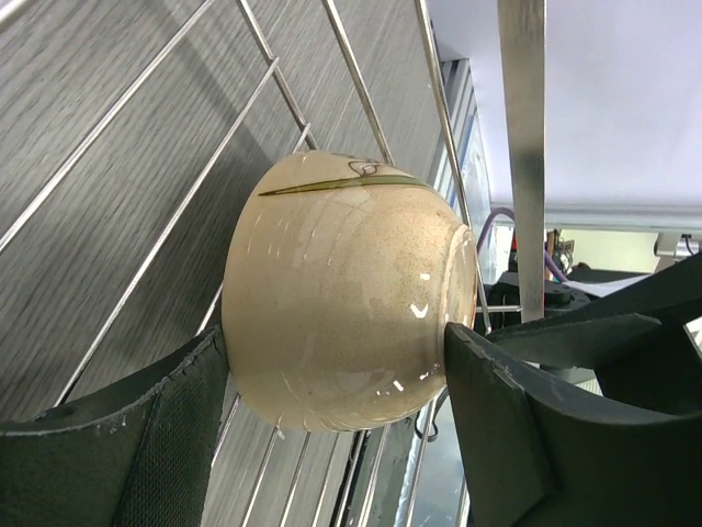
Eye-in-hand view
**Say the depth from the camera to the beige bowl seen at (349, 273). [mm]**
approx. 120mm

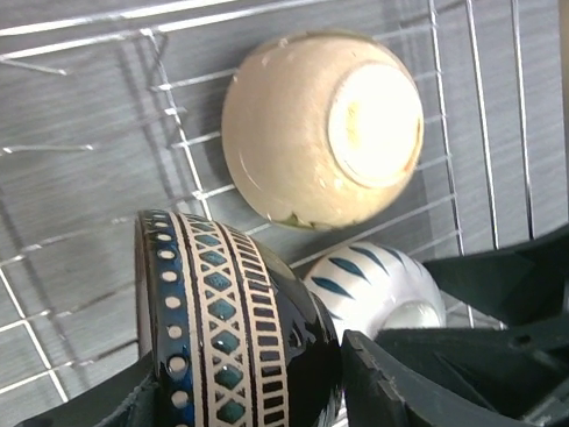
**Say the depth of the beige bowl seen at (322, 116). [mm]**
approx. 211mm

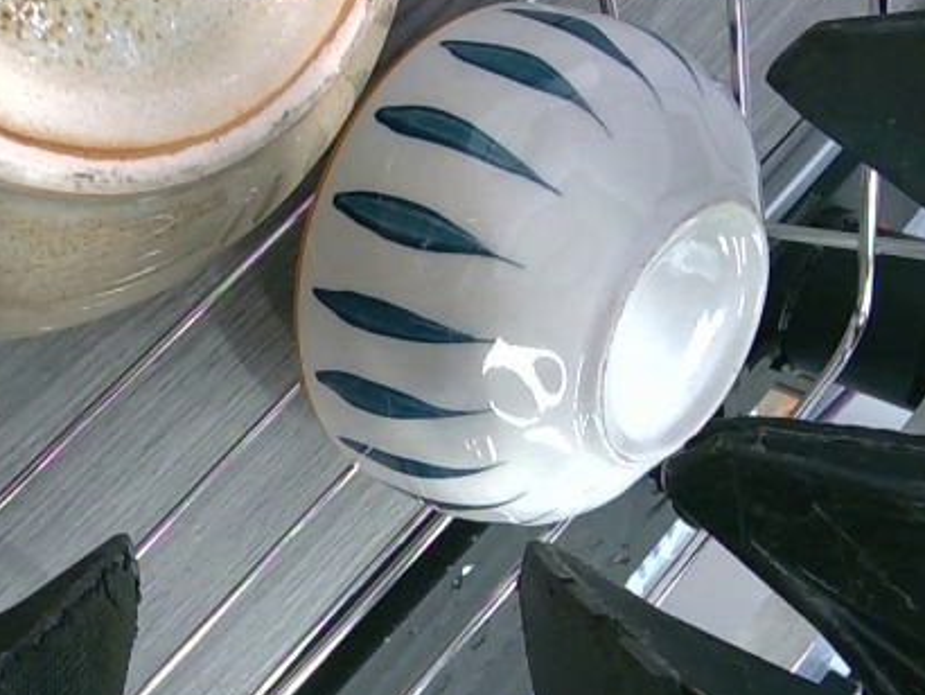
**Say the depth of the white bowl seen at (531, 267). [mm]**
approx. 148mm

